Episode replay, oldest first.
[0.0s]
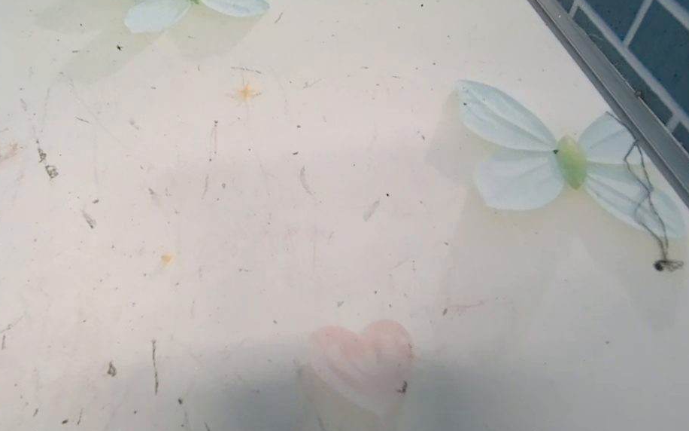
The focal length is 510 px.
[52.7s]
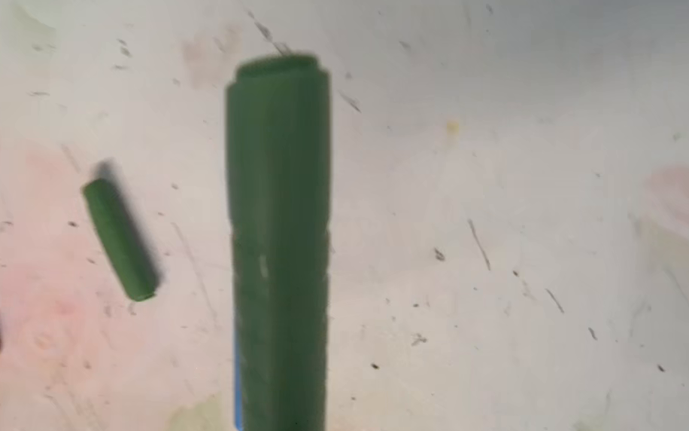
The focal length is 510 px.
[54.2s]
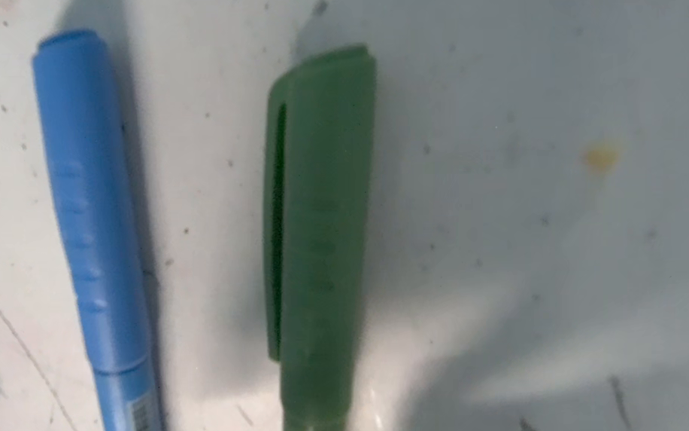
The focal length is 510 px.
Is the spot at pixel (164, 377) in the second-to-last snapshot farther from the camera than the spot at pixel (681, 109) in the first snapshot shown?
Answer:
no
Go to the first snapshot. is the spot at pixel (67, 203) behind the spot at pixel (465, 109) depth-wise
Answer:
no
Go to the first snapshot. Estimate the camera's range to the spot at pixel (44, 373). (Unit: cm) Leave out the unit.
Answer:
16.6
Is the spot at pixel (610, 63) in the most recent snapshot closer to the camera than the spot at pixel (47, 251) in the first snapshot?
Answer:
yes
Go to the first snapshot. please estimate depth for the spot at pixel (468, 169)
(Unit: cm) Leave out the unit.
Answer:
24.7
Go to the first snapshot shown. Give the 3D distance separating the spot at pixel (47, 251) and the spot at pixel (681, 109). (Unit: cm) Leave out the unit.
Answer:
36.6
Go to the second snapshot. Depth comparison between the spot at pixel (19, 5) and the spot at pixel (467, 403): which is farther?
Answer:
spot at pixel (19, 5)
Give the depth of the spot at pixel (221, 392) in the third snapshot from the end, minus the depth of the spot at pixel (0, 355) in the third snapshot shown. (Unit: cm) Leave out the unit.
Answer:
5.4
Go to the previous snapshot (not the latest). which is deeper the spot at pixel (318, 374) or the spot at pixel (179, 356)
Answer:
spot at pixel (179, 356)
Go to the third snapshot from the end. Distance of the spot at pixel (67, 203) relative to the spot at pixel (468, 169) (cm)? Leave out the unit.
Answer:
18.4
